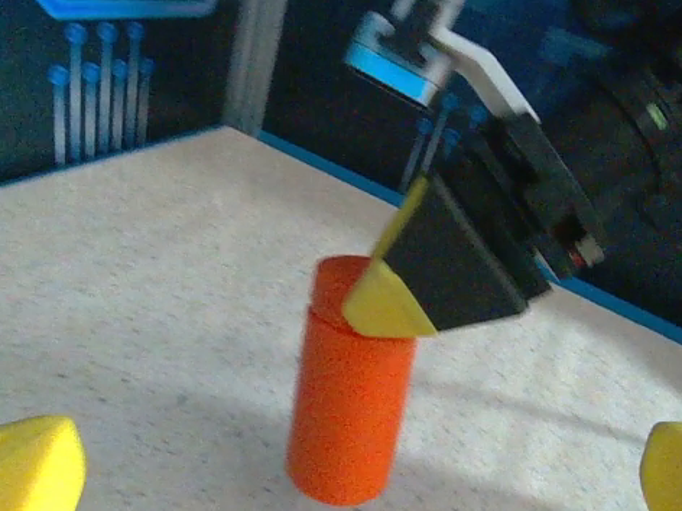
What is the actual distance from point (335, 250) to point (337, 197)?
0.396ft

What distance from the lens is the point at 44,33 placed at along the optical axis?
50.3 centimetres

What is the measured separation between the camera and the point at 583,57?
58.2 centimetres

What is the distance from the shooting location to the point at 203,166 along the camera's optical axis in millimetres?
643

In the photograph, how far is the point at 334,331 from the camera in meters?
0.23

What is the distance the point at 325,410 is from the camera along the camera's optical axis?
24.7cm

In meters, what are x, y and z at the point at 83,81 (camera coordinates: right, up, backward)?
(-0.258, 0.174, -0.561)

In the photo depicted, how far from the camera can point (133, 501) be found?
0.30 metres

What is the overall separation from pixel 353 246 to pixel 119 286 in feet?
0.77

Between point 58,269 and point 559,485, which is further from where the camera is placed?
point 58,269

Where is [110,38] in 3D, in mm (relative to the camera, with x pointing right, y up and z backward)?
(-233, 220, -566)

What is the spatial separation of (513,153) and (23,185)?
0.48m

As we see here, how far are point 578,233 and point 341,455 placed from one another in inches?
5.51

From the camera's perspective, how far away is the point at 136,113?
0.64 meters

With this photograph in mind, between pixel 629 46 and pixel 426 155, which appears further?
pixel 426 155

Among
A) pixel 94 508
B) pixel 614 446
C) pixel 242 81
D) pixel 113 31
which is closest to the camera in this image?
pixel 94 508

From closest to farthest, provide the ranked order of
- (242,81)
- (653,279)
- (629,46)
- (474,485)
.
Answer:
(629,46), (474,485), (653,279), (242,81)

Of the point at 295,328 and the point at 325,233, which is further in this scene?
the point at 325,233

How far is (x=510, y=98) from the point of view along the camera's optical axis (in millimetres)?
211

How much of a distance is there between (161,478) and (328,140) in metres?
0.54

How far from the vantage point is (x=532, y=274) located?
20.6 centimetres

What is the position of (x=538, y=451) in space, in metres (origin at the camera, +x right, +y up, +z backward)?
(0.140, -0.139, -0.398)

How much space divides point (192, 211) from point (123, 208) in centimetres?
6.4
